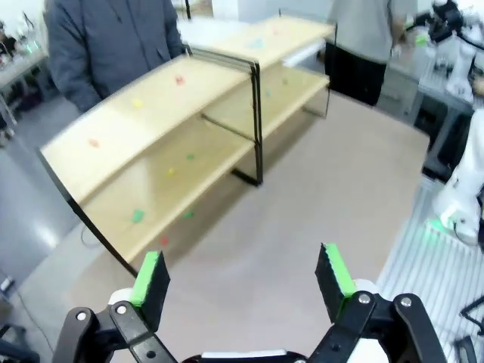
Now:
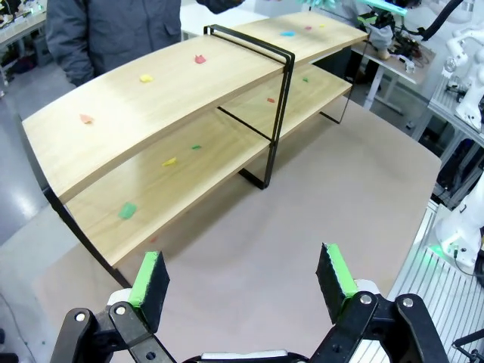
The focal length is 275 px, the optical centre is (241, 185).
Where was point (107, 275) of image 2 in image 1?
[128, 275]
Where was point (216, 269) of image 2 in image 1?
[221, 261]
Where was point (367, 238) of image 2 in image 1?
[360, 219]
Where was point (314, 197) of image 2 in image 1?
[305, 187]
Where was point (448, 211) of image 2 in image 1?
[441, 186]
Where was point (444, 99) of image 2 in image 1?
[433, 79]
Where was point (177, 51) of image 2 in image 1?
[161, 76]
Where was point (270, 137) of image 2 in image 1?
[253, 138]
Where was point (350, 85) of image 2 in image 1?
[328, 79]
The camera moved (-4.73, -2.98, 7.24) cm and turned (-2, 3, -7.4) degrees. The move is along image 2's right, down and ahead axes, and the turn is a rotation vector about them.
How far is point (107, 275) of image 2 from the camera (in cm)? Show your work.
Same point in image 1: (128, 275)
Lens distortion: too large to triangulate
Depth by eye ≈ 52.2 cm
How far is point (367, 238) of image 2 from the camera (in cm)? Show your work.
Same point in image 1: (360, 219)
Lens distortion: too large to triangulate
Depth by eye ≈ 62.3 cm
